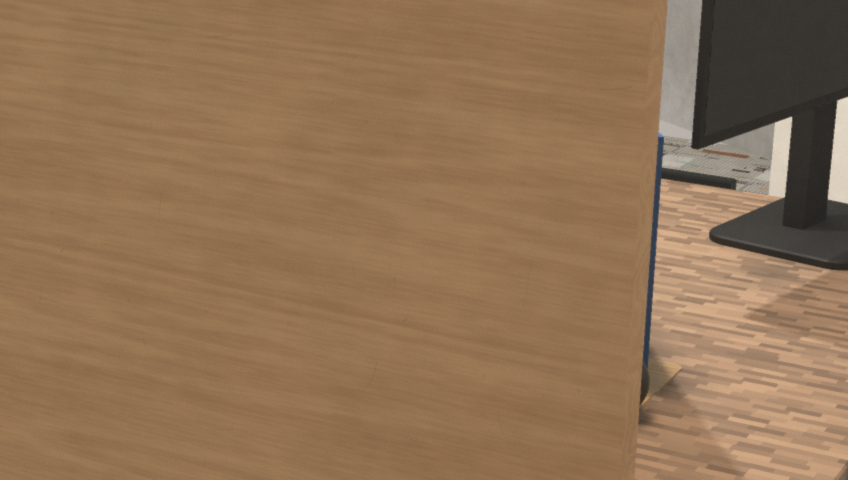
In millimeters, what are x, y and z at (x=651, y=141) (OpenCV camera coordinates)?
(104, -45, 820)

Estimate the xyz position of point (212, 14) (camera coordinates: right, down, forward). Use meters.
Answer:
(-0.106, -0.113, 0.902)

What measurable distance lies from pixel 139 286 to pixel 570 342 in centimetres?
25.2

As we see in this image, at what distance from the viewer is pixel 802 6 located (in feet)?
5.91

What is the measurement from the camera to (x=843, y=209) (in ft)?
6.63

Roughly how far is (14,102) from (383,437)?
27.4 centimetres

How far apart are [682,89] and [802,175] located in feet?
14.62

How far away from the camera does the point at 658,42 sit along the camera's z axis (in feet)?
2.65

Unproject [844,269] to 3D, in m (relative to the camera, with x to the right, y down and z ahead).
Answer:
(0.429, 0.030, 1.834)

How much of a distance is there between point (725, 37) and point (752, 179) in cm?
408.0

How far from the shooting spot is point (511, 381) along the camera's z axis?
34.37 inches

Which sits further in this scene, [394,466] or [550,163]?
[394,466]

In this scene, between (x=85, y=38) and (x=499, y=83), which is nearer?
(x=499, y=83)

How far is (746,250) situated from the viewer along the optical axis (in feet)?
6.20

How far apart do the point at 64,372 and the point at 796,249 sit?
3.422 ft

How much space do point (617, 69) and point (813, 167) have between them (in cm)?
116.4

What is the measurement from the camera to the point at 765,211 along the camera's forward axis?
2.00 m

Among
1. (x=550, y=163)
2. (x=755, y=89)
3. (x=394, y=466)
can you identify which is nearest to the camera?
(x=550, y=163)

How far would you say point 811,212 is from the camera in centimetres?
194.3

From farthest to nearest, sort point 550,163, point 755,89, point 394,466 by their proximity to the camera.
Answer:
1. point 755,89
2. point 394,466
3. point 550,163

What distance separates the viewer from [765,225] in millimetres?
1949

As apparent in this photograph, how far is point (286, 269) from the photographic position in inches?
36.18
